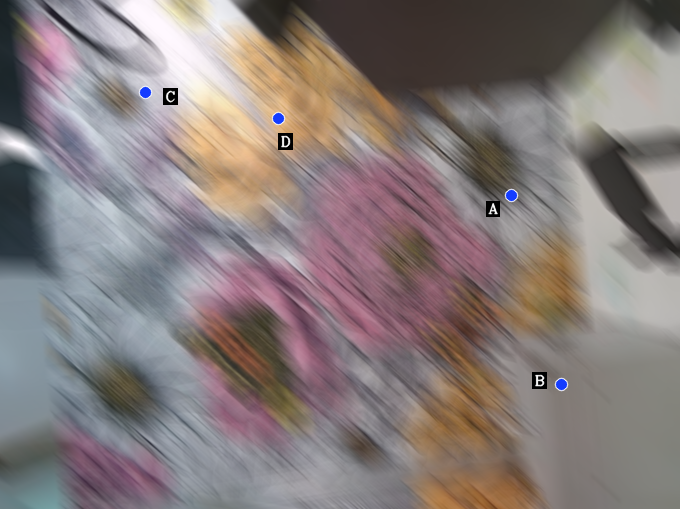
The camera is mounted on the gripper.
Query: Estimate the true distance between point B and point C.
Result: 35.7 inches.
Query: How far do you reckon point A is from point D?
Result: 18.2 inches.
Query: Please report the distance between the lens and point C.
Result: 39.7 inches.
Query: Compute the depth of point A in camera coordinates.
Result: 33.0 inches.
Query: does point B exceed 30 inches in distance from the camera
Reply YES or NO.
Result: NO.
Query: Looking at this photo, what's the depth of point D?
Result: 37.4 inches.
